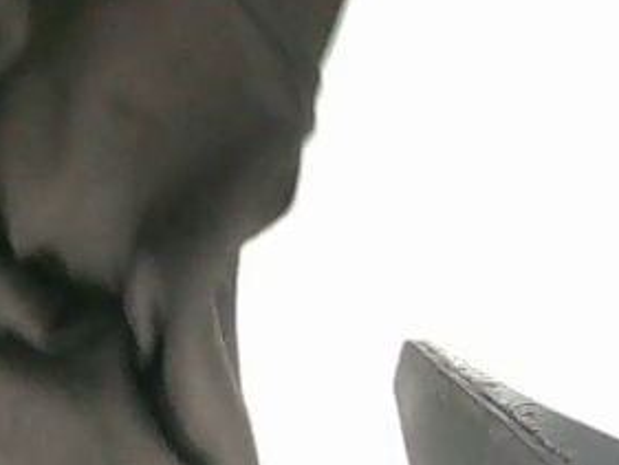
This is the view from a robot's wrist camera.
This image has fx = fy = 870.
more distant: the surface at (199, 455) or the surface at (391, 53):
The surface at (199, 455).
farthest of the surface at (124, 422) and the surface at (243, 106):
The surface at (124, 422).
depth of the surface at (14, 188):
0.146 m.
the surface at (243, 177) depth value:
0.150 m.
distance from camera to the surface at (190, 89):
0.143 m.
